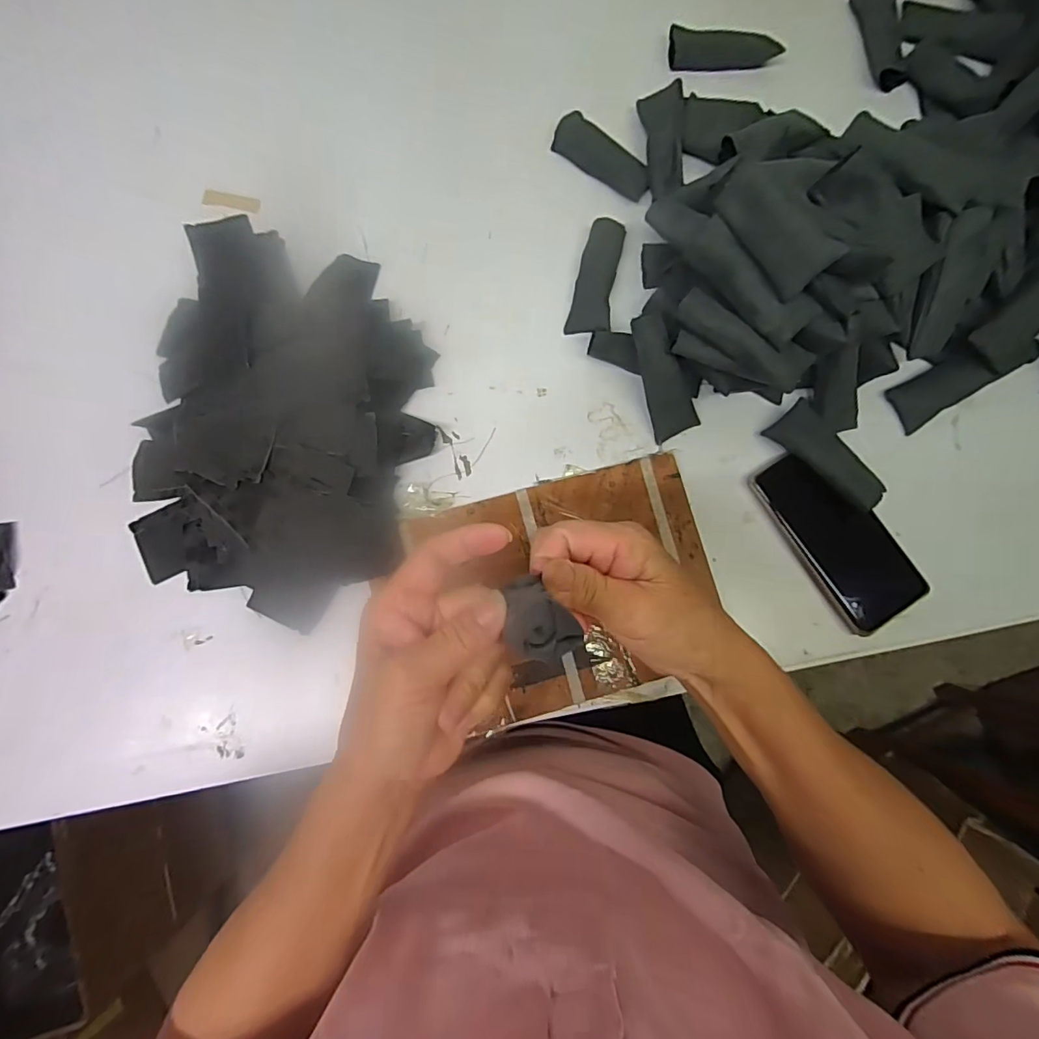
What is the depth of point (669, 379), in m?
0.404
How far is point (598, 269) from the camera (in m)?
0.435
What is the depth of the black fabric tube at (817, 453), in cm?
42.2
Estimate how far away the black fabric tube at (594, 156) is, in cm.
46.5
